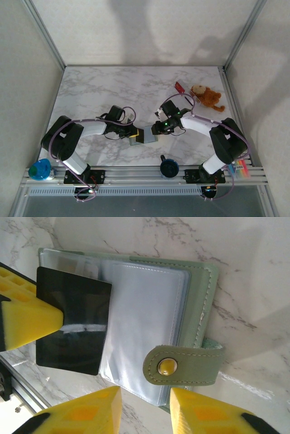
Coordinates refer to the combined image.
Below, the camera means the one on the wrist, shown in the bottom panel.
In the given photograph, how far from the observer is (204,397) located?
7.6cm

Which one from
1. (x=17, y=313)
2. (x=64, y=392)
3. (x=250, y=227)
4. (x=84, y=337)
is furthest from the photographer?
(x=64, y=392)

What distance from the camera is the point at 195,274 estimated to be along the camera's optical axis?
0.10 meters

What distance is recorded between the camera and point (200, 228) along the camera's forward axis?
93 mm

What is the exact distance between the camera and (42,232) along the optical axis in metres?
0.16

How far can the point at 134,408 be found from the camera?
0.16 meters

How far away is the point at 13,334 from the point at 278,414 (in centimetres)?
16.2

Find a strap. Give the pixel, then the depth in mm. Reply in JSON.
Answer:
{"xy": [186, 365], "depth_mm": 91}

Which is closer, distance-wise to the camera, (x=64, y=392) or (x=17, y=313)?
(x=17, y=313)

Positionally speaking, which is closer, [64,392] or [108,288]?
[108,288]

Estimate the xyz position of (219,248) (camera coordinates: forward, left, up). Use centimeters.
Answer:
(9.1, -3.9, 4.1)

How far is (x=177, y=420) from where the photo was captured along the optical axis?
7.5 cm

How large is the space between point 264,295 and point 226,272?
0.02 metres

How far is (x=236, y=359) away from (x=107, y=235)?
11.8cm

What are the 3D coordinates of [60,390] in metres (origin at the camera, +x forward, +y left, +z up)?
(0.223, 0.107, -0.080)

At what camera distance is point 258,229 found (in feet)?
0.27

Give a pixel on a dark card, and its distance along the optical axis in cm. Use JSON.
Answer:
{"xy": [84, 326], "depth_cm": 13.8}

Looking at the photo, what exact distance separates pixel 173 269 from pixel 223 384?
0.08 m

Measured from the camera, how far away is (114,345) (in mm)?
143
